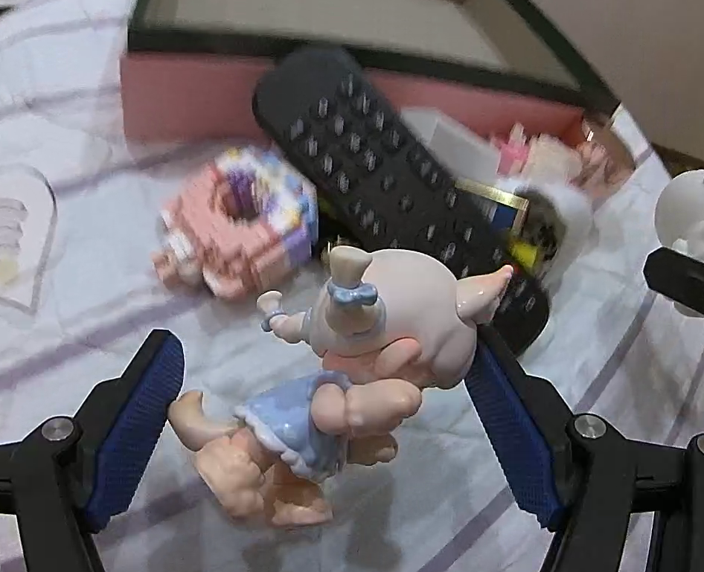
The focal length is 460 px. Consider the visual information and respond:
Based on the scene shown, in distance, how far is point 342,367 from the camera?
3.79 inches

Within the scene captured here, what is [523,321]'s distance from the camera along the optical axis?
177 mm

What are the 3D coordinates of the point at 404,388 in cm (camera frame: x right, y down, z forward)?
(1.0, 2.0, 8.8)

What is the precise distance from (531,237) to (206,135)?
15.1 cm

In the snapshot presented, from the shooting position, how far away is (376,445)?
0.350ft

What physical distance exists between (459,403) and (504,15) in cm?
33.2

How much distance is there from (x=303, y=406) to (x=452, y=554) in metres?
0.092

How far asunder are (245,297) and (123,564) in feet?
0.331

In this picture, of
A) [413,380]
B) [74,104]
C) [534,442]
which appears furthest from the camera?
[74,104]

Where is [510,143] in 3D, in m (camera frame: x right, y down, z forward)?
(0.086, -0.073, 0.226)

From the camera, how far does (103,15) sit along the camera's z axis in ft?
0.705

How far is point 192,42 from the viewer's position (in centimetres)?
15.5

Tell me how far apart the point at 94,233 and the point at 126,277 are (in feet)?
0.077

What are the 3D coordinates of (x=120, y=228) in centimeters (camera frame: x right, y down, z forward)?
(-8.7, -1.9, 15.6)

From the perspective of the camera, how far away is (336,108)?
16.5cm

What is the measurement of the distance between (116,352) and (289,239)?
0.229ft

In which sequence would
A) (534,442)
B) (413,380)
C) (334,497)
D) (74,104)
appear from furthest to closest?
(74,104) → (334,497) → (413,380) → (534,442)

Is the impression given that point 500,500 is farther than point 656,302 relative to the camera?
No

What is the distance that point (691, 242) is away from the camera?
171 millimetres

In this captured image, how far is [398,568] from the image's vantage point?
12.8 centimetres

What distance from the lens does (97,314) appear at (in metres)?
0.138

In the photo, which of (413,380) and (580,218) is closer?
(413,380)

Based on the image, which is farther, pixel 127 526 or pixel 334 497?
pixel 334 497
